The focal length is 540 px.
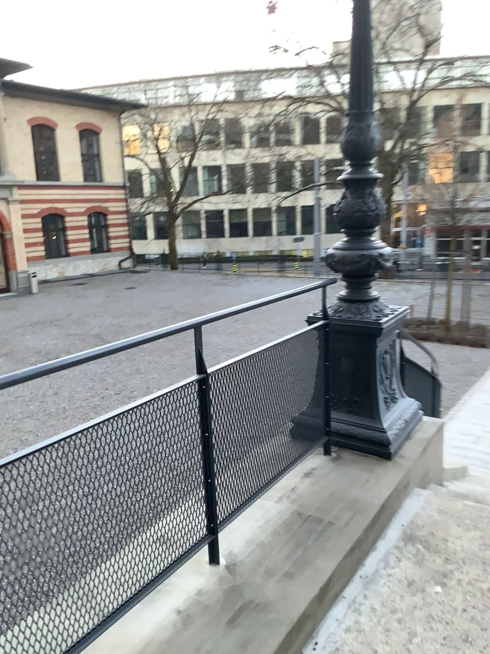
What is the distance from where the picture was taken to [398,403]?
3.37 metres

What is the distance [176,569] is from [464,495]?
1682 mm

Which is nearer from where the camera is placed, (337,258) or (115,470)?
(115,470)

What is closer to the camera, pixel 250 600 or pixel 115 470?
pixel 115 470

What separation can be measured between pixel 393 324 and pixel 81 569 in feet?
7.72

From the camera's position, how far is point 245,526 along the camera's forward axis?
242 centimetres

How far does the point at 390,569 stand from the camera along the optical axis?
2336 millimetres

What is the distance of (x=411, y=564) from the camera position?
2.37m

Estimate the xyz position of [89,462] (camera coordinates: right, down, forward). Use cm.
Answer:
(-46, 43, 162)

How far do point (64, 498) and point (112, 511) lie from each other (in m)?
0.22

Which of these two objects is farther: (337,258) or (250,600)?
(337,258)

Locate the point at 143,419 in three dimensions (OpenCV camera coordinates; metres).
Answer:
(-0.34, 0.33, 1.81)

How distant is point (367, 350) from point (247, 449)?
42.3 inches

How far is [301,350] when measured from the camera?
9.00ft

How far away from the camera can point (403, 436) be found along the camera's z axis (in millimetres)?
3174

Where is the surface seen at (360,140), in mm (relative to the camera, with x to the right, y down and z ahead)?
(636, -983, 2959)

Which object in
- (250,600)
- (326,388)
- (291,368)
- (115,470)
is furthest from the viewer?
(326,388)

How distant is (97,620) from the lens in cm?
181

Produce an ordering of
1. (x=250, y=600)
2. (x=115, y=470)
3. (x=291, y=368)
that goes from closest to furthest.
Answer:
(x=115, y=470) → (x=250, y=600) → (x=291, y=368)

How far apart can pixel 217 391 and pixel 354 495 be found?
3.26 ft

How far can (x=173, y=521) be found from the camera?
2.01 meters

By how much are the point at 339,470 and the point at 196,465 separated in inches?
43.2

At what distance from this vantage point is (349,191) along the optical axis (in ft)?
9.79
